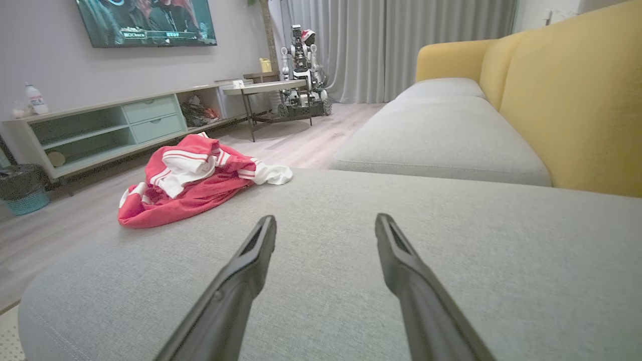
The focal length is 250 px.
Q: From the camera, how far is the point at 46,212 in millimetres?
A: The z-distance from the camera to the point at 46,212 is 1380 millimeters.
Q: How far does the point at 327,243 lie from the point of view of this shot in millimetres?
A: The point at 327,243 has a depth from the camera of 300 millimeters.
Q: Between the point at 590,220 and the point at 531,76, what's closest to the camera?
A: Between the point at 590,220 and the point at 531,76, the one more in the foreground is the point at 590,220.
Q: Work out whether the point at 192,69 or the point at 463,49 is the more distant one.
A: Seen from the camera, of the point at 192,69 and the point at 463,49 the further one is the point at 192,69.
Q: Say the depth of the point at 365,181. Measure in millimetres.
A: The point at 365,181 has a depth from the camera of 454 millimeters.
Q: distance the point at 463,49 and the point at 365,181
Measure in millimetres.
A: Measured point to point, the point at 463,49 and the point at 365,181 are 2337 millimeters apart.
